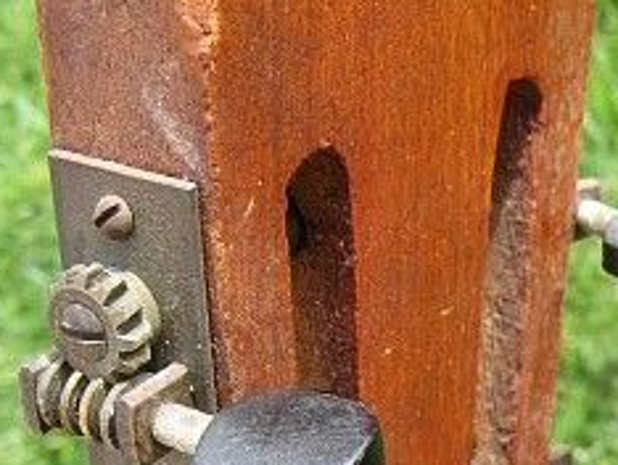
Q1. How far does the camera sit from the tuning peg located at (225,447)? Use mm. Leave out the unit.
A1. 299

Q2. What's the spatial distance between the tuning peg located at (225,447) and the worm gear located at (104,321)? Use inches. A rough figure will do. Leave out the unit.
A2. 1

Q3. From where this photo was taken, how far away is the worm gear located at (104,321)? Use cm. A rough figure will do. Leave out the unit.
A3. 32

